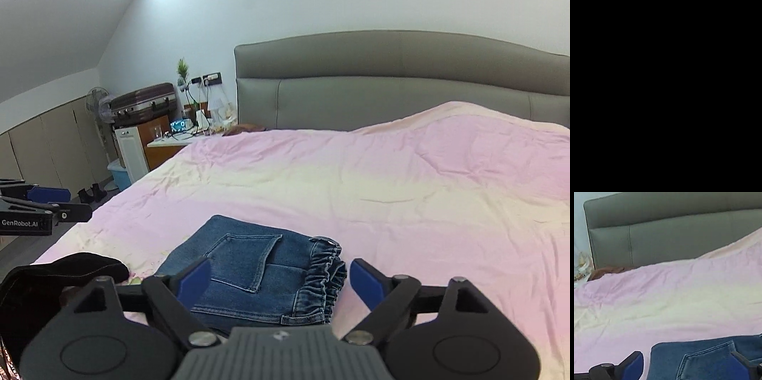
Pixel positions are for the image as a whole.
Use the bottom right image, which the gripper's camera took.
Please identify which of pixel [732, 262] and the blue denim pants at pixel [707, 377] is nearest the camera.
Answer: the blue denim pants at pixel [707, 377]
Please identify which of the grey headboard at pixel [719, 227] and pixel [680, 337] is nearest the camera.
Answer: pixel [680, 337]
Please identify which of pixel [722, 193] and pixel [684, 295] is nearest the camera.
Answer: pixel [684, 295]
Please identify which of the pink bedspread at pixel [713, 308] and pixel [587, 195] is nearest the camera.
Answer: the pink bedspread at pixel [713, 308]
camera to pixel [615, 297] distance pls
(in inches)
Answer: roughly 29.9 inches
How far does the pink bedspread at pixel [713, 308] sit from the grey headboard at pixel [719, 227] in inches?
Answer: roughly 26.1 inches
Does pixel [589, 283] lie beyond 60 inches of the camera?
Answer: no
What's the straight distance from pixel [680, 337] over to the blue denim pants at pixel [707, 377] in inches?
Answer: roughly 6.5 inches
